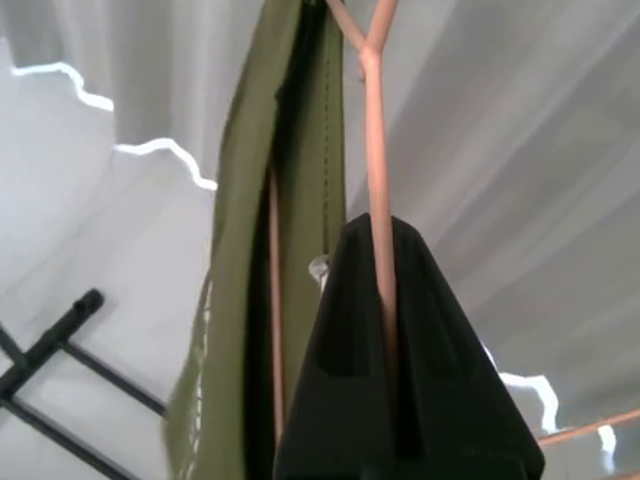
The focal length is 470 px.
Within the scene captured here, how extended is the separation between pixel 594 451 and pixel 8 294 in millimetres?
1546

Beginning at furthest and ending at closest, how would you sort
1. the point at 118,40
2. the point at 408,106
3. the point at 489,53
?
the point at 118,40, the point at 408,106, the point at 489,53

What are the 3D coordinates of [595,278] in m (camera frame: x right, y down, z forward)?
(0.559, 0.078, 0.926)

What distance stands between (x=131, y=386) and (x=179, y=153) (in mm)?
652

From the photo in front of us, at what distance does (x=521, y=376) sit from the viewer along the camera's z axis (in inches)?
50.76

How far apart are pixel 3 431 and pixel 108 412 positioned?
18.8 cm

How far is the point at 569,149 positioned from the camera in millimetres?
757

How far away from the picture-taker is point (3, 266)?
3.569ft

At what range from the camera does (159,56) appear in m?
1.109

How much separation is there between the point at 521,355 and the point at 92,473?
1038 mm

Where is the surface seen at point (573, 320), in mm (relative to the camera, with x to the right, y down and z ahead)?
(575, 182, 1036)

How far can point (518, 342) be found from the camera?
1194 millimetres

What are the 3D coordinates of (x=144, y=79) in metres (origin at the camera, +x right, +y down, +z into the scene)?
(-0.430, -0.396, 1.168)

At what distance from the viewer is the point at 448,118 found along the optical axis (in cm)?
84.5

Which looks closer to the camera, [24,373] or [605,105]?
[605,105]

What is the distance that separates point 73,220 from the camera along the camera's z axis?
119.2 centimetres

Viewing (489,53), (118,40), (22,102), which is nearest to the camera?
(489,53)

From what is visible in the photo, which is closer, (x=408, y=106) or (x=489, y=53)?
(x=489, y=53)

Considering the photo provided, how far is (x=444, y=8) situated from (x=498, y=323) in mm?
779

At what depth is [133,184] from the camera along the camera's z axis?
4.231ft

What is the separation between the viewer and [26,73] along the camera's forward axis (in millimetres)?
1374

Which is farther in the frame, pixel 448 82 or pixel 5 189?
pixel 5 189

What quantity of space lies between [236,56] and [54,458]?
888 millimetres
